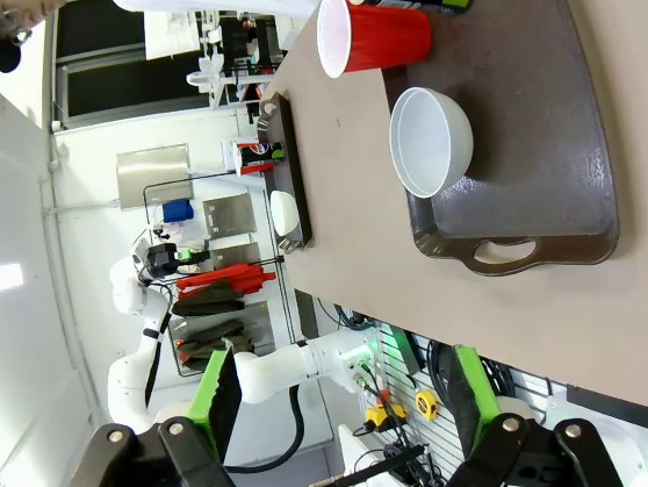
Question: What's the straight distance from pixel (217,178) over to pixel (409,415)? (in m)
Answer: About 3.99 m.

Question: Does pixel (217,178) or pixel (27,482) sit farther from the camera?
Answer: The more distant is pixel (217,178).

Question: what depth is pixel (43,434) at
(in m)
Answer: Close to 2.84 m.

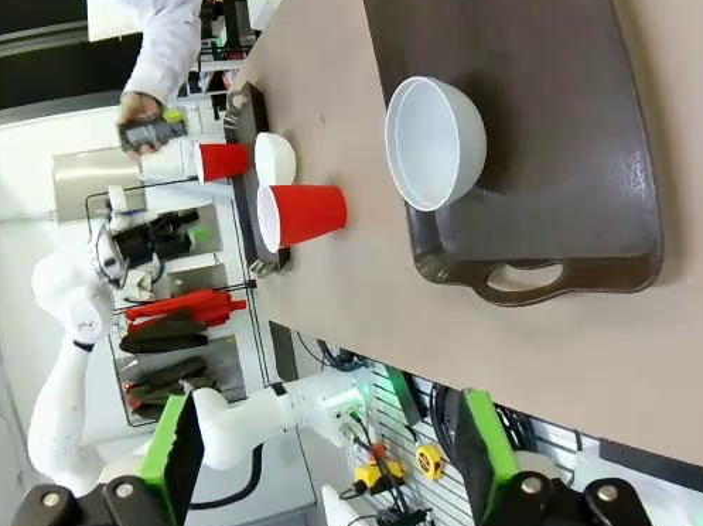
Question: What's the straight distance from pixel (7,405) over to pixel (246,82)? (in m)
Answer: About 4.25 m.

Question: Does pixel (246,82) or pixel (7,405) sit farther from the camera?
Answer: The more distant is pixel (7,405).

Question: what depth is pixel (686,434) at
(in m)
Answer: Close to 0.28 m.

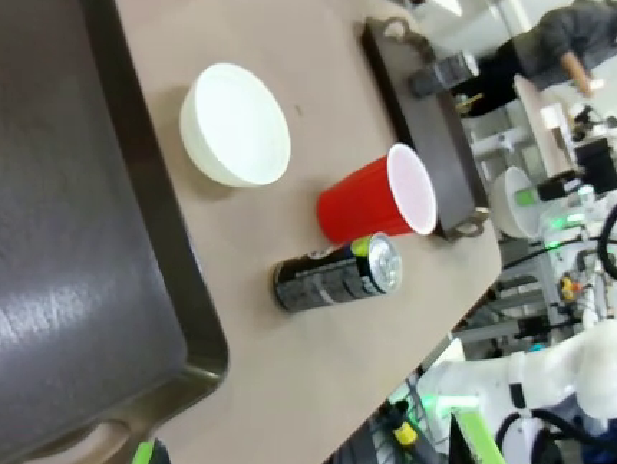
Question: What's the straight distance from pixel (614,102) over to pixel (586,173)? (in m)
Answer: About 3.56 m.

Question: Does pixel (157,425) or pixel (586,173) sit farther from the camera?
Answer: The more distant is pixel (586,173).

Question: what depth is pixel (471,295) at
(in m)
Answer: Close to 0.87 m.

